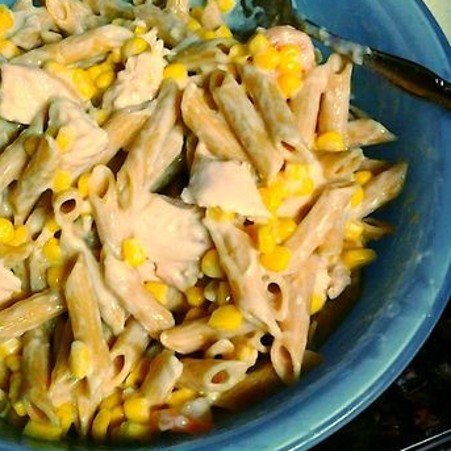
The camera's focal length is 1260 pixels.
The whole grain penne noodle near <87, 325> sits 438 mm from the camera.
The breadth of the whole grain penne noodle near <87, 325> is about 10 mm.
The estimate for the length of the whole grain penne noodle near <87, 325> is 49 mm.
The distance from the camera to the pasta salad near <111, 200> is 453 mm.
